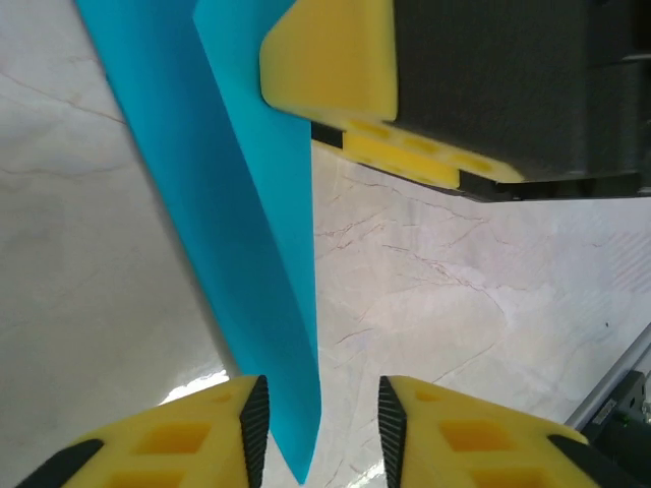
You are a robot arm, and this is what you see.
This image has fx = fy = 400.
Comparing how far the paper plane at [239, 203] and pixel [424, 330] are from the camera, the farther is pixel [424, 330].
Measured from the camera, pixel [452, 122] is 70 mm away.
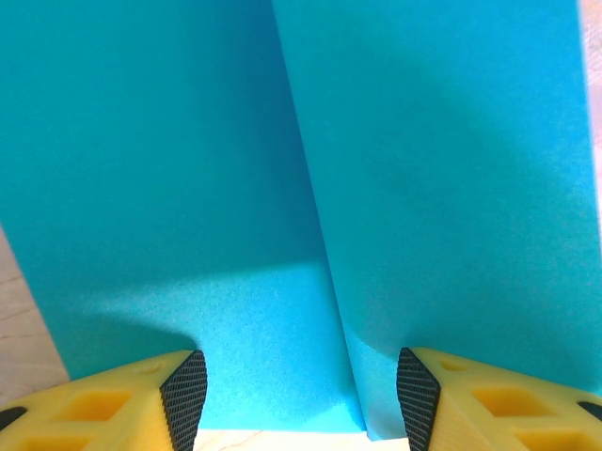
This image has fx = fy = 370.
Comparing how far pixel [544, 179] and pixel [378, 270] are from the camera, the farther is pixel [378, 270].
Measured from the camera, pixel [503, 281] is 76 mm away.
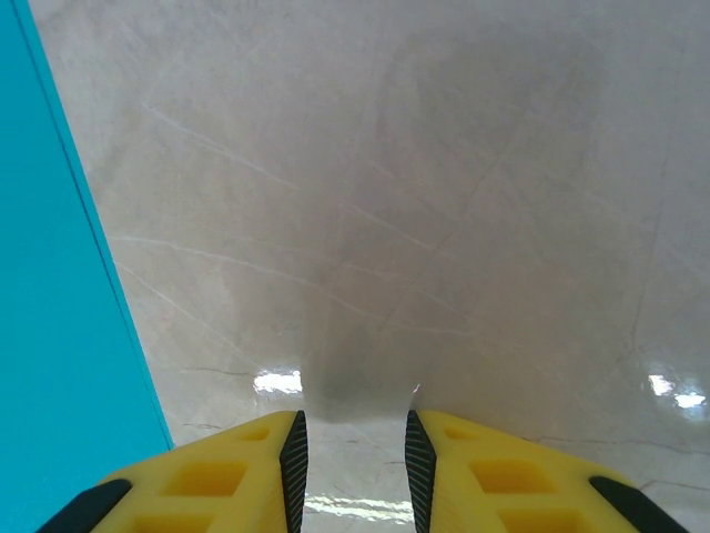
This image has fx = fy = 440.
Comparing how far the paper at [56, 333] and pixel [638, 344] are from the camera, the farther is the paper at [56, 333].
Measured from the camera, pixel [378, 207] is 78 mm away.
